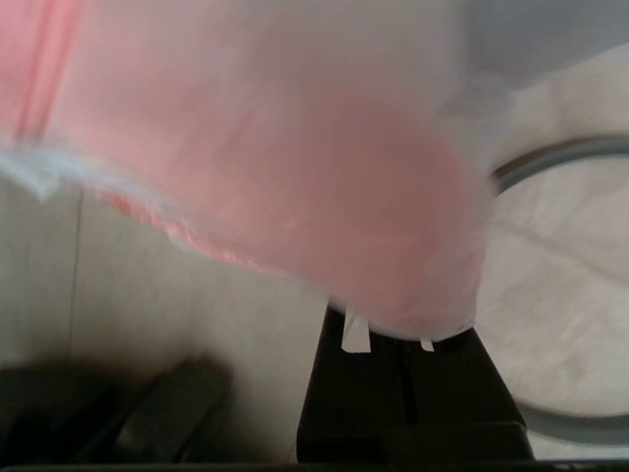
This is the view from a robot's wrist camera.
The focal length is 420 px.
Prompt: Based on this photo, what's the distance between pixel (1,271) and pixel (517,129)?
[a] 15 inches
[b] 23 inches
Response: [b] 23 inches

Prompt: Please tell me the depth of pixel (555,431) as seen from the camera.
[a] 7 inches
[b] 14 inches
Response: [b] 14 inches

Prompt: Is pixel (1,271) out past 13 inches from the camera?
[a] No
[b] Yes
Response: [b] Yes

